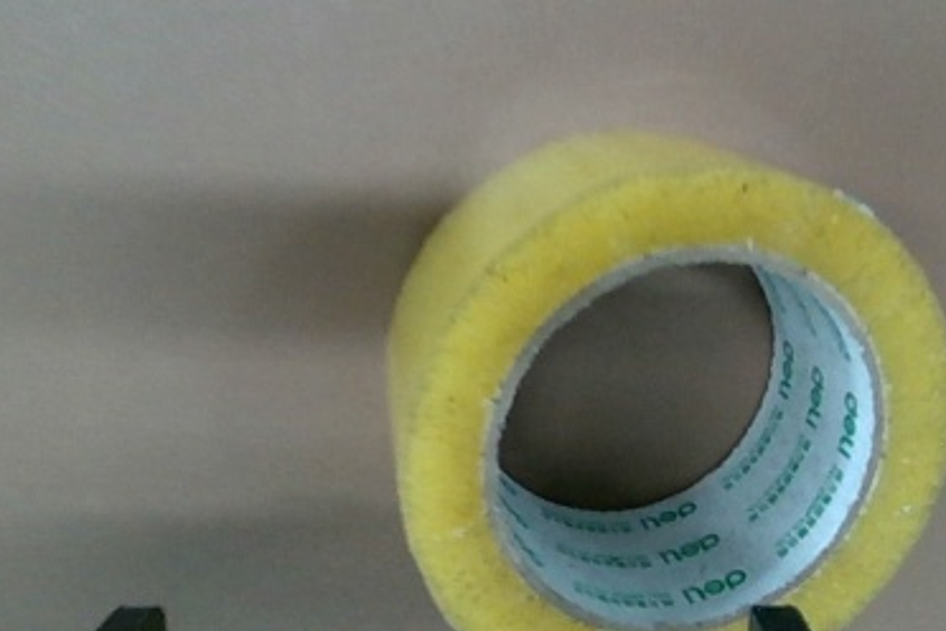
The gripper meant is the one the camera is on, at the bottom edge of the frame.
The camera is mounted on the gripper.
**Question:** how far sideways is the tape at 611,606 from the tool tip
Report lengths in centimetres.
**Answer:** Right by 2.7cm.

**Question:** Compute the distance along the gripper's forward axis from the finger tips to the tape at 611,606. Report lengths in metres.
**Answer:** 0.023m.

